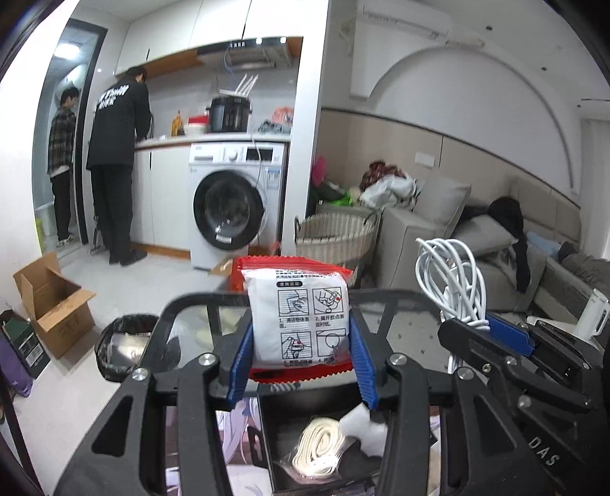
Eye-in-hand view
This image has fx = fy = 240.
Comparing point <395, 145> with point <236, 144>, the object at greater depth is point <395, 145>.
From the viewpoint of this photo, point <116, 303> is 0.98 metres away.
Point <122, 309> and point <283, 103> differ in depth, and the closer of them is point <122, 309>.
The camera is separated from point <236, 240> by 1.29 metres.
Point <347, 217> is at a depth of 1.43 metres.
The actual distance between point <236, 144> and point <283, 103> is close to 0.72 metres.
